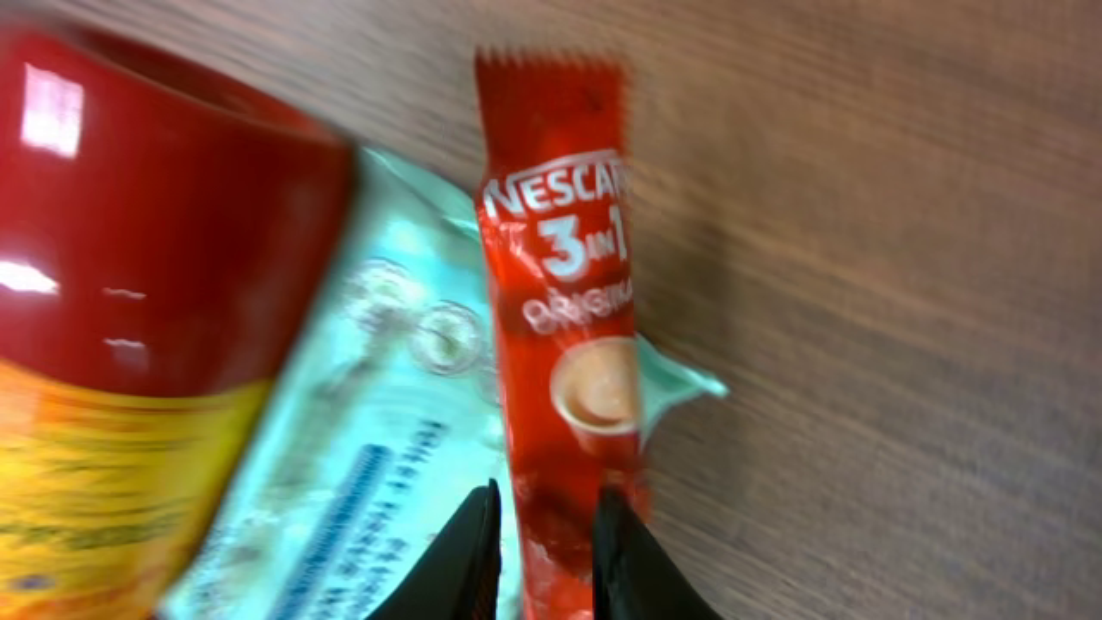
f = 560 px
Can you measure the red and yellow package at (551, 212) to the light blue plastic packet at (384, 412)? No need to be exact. 51 mm
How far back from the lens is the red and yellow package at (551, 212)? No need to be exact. 92 mm
